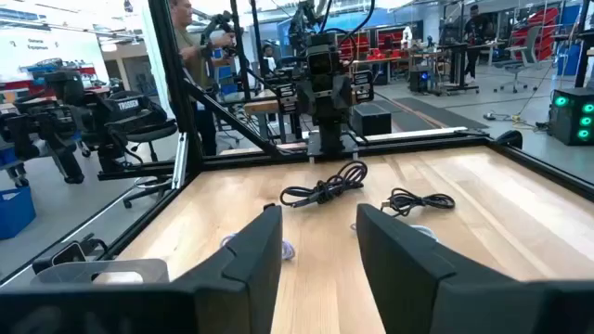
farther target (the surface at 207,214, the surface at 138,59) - The surface at 138,59
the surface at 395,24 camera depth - 4.81 metres
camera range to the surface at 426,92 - 5.07 metres
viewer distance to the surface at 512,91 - 4.42 metres
